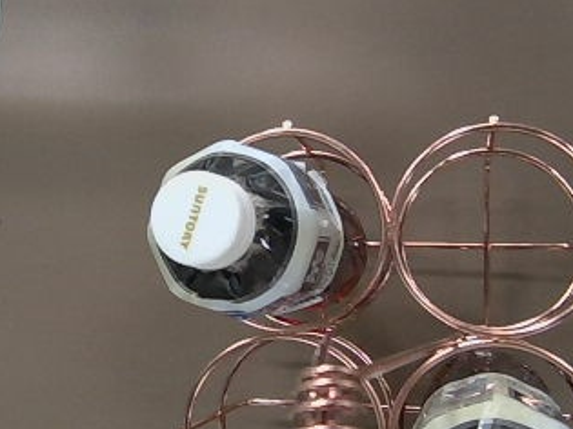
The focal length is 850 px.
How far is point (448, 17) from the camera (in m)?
0.480
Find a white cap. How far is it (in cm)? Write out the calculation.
Position in the image: (202, 222)
Edge pixels: (150, 219), (255, 219)
Span in pixels = 255 − 150 = 105 px
Actual span ≈ 3.8 cm
Depth = focal length × actual span ÷ span in pixels = 850 × 3.8 ÷ 105 = 30.8 cm
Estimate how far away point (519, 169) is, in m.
0.469
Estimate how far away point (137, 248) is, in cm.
50.6
